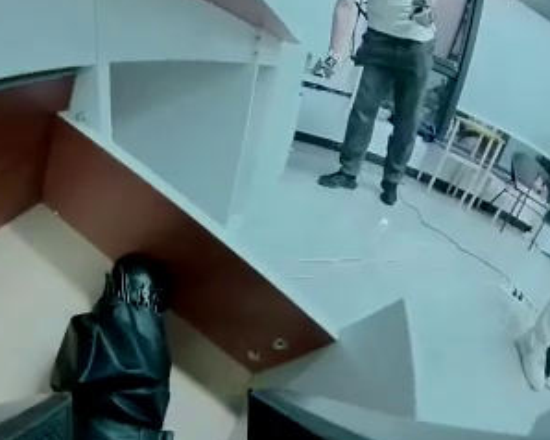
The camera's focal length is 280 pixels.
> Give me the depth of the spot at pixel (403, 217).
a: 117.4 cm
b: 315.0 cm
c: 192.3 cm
c
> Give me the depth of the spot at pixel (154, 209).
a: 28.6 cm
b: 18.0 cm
b
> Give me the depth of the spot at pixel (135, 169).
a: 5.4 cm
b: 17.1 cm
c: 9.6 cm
b
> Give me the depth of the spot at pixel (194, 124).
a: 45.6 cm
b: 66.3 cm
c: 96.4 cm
b
